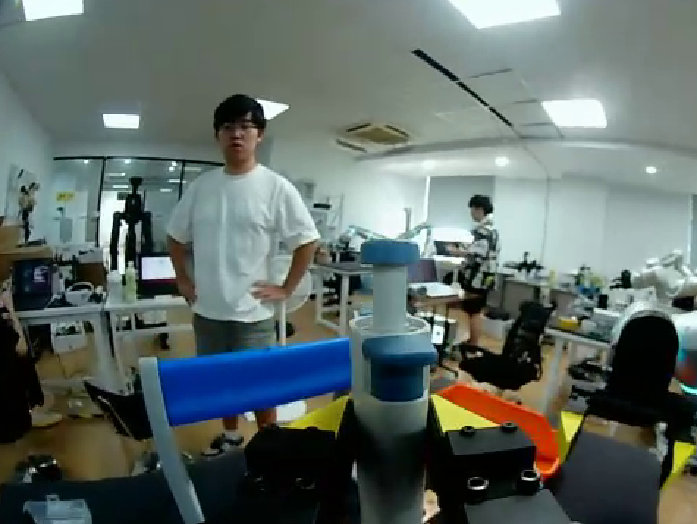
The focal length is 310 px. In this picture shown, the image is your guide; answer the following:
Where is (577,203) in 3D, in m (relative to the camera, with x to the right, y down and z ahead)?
(3.678, -1.039, 4.026)

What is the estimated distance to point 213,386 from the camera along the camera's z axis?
0.979ft

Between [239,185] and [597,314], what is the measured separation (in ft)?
6.999

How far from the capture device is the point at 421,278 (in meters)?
2.466

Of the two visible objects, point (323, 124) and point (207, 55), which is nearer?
point (207, 55)

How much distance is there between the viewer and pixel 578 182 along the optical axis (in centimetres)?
398.8

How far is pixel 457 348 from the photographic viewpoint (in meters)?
3.117

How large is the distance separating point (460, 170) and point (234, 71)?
4.280 metres

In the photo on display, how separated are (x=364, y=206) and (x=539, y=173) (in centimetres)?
323.5

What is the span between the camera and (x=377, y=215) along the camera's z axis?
604.4 cm

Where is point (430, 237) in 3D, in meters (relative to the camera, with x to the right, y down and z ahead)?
(0.983, -0.306, 3.658)

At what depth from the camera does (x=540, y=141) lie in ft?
10.281

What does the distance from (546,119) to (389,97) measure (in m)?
1.731

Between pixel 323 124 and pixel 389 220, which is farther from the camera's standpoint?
pixel 389 220

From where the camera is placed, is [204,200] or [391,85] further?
[391,85]

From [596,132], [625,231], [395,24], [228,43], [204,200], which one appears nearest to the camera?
[204,200]

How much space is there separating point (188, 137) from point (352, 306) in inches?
154.87

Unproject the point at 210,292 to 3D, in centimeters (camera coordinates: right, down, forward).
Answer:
(-53.5, 11.0, 111.7)

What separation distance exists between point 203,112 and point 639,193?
642.3 cm

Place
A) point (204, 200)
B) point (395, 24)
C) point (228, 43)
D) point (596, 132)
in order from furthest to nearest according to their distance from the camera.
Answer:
1. point (596, 132)
2. point (228, 43)
3. point (395, 24)
4. point (204, 200)

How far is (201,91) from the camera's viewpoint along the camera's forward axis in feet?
9.280

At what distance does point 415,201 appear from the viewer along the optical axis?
660.1 centimetres

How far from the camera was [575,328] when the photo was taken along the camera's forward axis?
1.410 m
